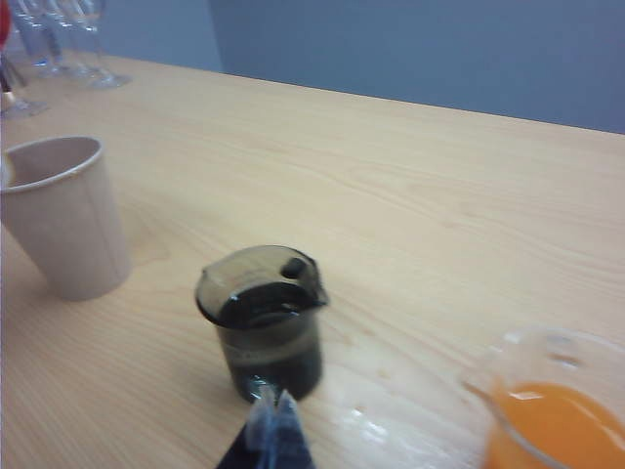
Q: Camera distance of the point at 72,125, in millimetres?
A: 605
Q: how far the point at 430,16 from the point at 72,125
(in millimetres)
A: 1098
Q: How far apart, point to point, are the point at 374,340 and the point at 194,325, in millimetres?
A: 111
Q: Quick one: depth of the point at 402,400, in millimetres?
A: 221
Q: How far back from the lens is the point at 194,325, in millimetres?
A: 275
